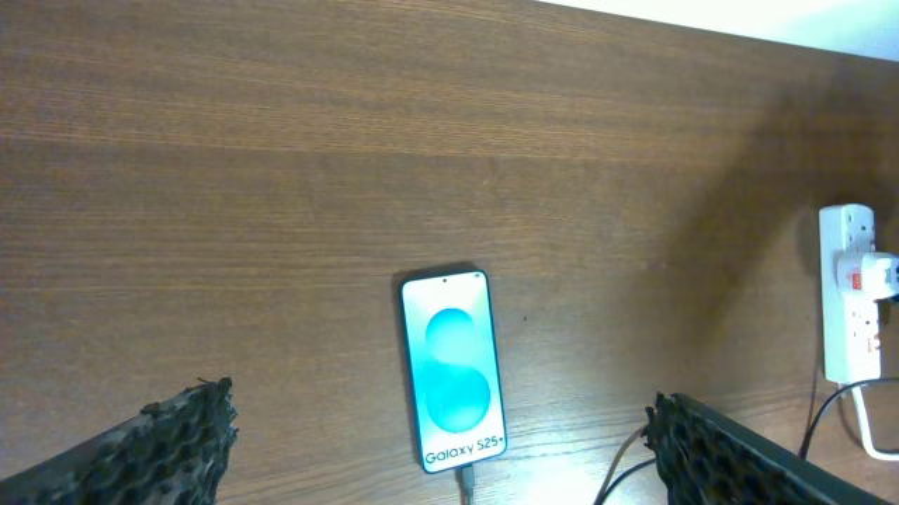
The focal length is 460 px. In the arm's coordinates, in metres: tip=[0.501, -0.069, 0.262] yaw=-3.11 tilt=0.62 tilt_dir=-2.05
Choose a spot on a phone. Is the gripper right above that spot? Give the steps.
Phone: pixel (444, 300)
Going straight down, the gripper lands at: (334, 321)
Error right in the image ≈ 0.086 m
Error up in the image ≈ 0.016 m
Image right, in the arm's axes = (cos(yaw), sin(yaw)) = (cos(-3.11), sin(-3.11)) = (-1.000, -0.032)
Image up, in the arm's axes = (-sin(yaw), cos(yaw)) = (0.032, -1.000)
Move = error right × image right + error up × image up = 0.086 × (-1.000, -0.032) + 0.016 × (0.032, -1.000) = (-0.085, -0.019) m
Target = tip + move = (0.501, -0.069) + (-0.085, -0.019) = (0.416, -0.088) m
Length of the move = √((-0.085)² + (-0.019)²) = 0.087 m
Lined up (within 0.02 m)? 0.087 ≥ 0.02, so no
